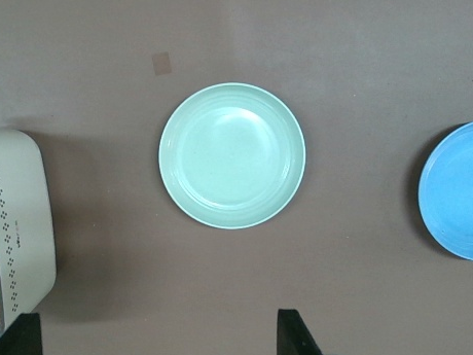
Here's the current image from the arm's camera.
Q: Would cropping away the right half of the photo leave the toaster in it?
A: Yes.
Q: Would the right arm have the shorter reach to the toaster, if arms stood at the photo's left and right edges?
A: No.
